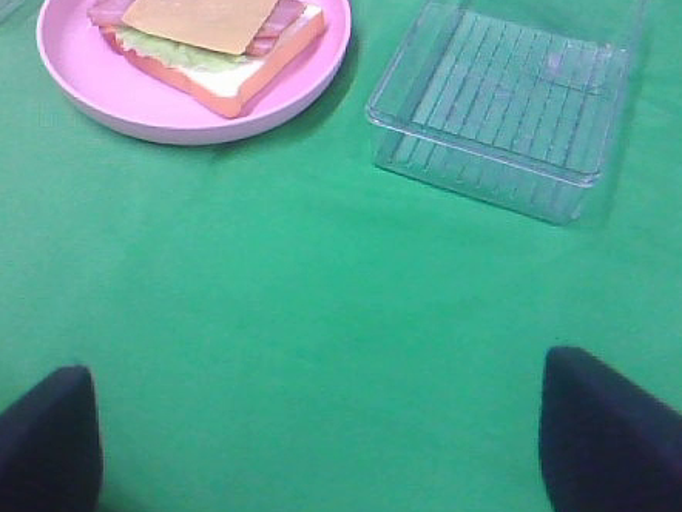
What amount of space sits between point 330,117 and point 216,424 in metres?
0.213

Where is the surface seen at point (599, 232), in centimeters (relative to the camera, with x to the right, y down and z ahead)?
(14.6, -1.4, 44.6)

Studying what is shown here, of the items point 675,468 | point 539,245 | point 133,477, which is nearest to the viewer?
point 675,468

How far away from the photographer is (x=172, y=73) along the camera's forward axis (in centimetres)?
47.7

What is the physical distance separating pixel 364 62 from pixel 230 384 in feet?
0.823

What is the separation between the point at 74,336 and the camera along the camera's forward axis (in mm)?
390

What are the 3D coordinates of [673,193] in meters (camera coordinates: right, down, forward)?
(0.196, -0.037, 0.466)

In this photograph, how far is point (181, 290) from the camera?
40.8 centimetres

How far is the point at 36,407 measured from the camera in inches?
3.93

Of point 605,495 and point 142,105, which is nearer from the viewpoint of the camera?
point 605,495

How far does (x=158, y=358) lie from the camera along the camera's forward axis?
385 millimetres

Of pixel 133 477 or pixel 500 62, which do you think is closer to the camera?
pixel 133 477

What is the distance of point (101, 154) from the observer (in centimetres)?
46.0

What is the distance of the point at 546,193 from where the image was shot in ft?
1.452

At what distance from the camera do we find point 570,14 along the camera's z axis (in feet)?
1.807

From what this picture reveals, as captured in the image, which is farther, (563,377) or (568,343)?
(568,343)

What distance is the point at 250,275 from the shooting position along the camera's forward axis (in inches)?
16.39

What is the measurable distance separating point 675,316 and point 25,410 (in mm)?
383

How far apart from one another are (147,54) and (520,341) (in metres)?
0.284

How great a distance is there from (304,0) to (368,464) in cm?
32.9

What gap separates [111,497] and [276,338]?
106 millimetres

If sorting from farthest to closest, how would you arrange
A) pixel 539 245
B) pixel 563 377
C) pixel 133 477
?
pixel 539 245, pixel 133 477, pixel 563 377

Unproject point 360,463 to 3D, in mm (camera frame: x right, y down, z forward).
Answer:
(9, 95, 361)
